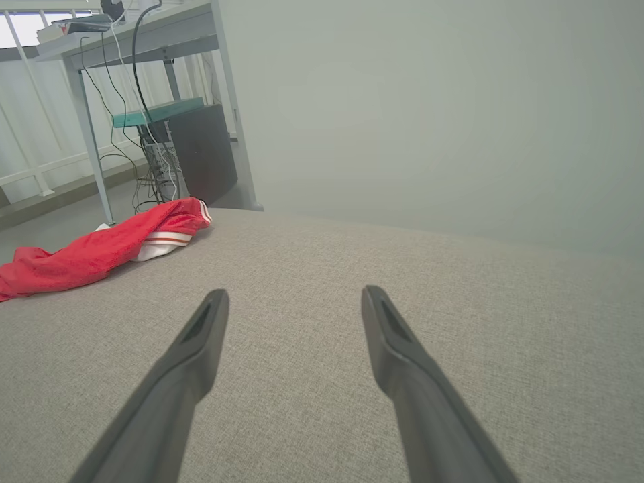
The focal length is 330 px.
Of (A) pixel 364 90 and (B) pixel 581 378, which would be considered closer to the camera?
(B) pixel 581 378

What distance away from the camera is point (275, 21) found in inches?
29.68

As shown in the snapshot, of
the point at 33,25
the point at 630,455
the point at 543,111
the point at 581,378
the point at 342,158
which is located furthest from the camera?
the point at 33,25

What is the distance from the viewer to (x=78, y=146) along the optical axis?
225.3cm

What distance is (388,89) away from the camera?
70.8 cm

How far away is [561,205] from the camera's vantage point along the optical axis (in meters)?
0.65

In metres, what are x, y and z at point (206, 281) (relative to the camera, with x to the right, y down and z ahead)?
(-0.139, 0.048, 0.384)

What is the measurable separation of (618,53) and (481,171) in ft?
0.82

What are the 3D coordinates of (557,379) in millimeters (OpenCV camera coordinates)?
(163, 96, 234)

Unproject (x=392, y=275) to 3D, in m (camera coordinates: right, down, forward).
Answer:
(0.074, 0.037, 0.364)

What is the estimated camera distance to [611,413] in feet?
0.69

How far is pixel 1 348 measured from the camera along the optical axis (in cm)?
32.6

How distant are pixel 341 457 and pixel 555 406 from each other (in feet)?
0.47

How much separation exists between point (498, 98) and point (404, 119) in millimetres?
169

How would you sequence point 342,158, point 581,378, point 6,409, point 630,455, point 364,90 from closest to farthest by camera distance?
point 630,455
point 581,378
point 6,409
point 364,90
point 342,158

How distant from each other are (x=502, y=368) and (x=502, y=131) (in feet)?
1.75

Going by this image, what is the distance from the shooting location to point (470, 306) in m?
0.31

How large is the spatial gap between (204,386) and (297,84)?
82.2 centimetres

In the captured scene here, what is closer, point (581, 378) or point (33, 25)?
point (581, 378)

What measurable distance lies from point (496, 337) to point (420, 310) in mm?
62

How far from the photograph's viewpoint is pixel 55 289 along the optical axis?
39.9cm

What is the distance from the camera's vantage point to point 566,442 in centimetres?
19.5

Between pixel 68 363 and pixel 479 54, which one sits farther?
pixel 479 54
